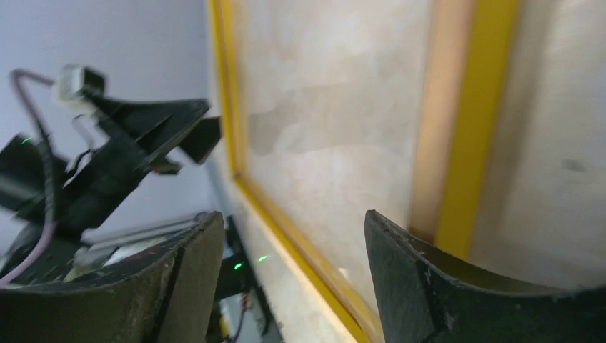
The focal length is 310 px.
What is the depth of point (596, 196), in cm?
7.9
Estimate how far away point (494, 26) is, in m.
0.089
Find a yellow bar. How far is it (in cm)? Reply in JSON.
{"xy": [493, 26], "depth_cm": 8.9}
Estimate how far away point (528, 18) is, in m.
0.085
